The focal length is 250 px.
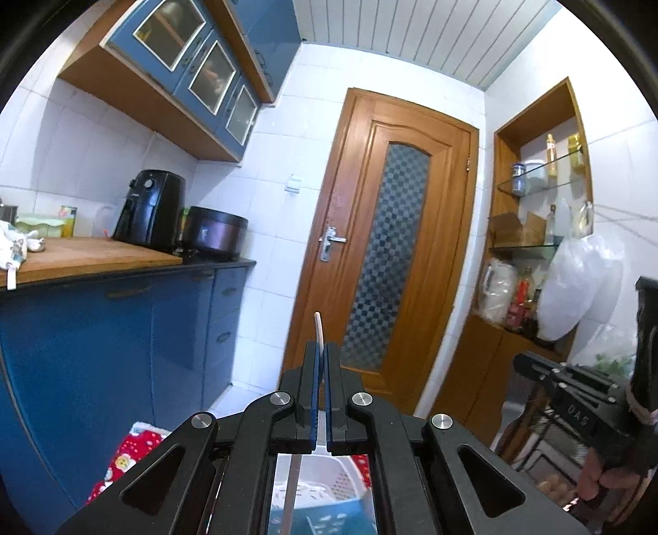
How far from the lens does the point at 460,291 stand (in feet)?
4.305

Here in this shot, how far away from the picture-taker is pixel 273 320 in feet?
4.540

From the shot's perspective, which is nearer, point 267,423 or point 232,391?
point 267,423

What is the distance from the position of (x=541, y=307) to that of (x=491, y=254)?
68.4 centimetres

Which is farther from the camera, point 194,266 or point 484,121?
point 484,121

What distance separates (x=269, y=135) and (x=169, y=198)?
0.798 m

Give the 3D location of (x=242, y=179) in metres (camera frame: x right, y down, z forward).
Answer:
(-0.462, -0.584, 1.310)

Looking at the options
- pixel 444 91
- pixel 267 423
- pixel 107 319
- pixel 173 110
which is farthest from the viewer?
pixel 444 91

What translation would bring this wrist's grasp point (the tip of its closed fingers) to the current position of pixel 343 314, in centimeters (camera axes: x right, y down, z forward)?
(10.0, 13.7, 120.9)

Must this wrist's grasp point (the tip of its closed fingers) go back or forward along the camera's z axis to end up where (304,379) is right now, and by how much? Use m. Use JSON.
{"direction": "back", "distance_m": 0.040}

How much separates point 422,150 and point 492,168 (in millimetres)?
445

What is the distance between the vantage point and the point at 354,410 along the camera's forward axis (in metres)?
0.075

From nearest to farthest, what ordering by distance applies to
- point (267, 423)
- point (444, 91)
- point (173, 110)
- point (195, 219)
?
point (267, 423) < point (173, 110) < point (195, 219) < point (444, 91)

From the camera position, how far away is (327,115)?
124.9 cm

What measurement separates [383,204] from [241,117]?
89.8cm

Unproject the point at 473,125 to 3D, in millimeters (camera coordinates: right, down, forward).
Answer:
(962, -1010, 1203)

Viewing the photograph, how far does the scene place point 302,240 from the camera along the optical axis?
52.46 inches

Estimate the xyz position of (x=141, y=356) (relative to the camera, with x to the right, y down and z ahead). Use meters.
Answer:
(-0.507, 0.205, 0.549)

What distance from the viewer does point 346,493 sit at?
27.4cm

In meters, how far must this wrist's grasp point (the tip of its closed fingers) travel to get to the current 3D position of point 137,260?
0.558

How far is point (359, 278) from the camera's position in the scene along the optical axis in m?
1.324

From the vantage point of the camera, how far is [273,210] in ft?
4.340

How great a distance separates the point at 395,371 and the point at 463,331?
0.450m

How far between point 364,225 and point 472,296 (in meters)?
0.704

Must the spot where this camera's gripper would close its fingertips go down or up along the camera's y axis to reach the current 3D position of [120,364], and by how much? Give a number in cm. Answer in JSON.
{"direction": "down", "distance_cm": 16.9}

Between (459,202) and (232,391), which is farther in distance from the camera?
(232,391)

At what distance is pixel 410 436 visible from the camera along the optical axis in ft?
0.210
